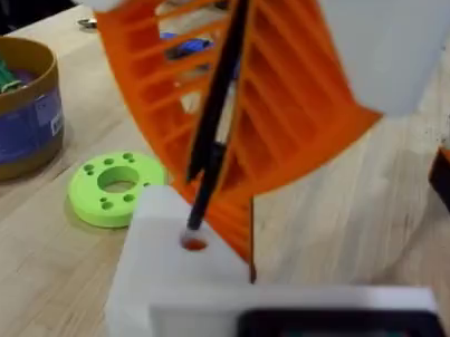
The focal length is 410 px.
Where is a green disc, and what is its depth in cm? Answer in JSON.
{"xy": [111, 180], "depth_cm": 39.8}
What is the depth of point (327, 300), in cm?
10.0
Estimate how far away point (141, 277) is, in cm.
11.2
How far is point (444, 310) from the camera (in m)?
0.320
